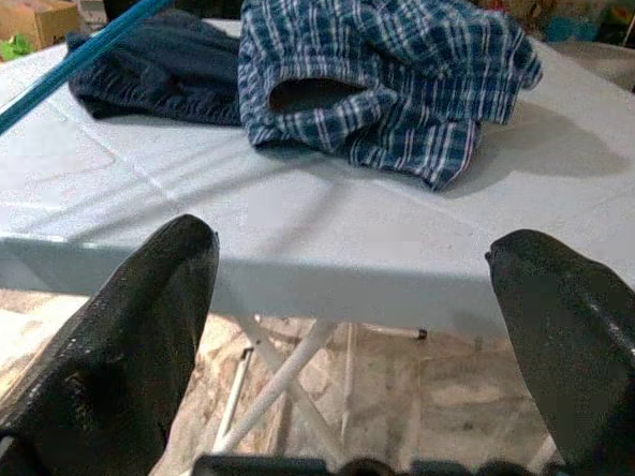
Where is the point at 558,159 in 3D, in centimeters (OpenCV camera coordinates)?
(18.5, -6.1, 33.4)

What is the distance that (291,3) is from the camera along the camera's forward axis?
0.321m

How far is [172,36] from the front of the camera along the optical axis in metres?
0.423

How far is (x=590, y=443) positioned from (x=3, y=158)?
387mm

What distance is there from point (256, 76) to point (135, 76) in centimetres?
14.6

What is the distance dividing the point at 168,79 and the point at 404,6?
21.4 cm

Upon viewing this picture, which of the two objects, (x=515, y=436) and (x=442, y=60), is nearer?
(x=442, y=60)

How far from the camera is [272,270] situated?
8.71 inches

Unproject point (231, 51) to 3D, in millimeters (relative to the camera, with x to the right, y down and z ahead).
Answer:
(-81, -174, 406)

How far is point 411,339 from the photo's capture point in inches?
44.02

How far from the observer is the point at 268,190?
11.09 inches

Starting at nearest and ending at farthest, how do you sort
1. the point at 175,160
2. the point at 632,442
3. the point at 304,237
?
the point at 632,442, the point at 304,237, the point at 175,160

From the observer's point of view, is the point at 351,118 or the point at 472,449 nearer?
the point at 351,118

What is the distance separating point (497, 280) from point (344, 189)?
0.188 meters

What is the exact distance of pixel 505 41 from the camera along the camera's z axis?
27.4cm

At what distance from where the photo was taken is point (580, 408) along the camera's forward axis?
0.232 ft

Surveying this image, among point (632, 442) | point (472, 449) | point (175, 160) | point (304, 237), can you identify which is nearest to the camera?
point (632, 442)

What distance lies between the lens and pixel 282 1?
0.326 meters

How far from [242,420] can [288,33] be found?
535mm

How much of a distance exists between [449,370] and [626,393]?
1064 millimetres

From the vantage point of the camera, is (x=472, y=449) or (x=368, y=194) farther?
(x=472, y=449)

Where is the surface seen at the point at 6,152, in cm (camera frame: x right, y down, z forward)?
(-23.7, -6.5, 33.0)

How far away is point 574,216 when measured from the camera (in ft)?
0.870
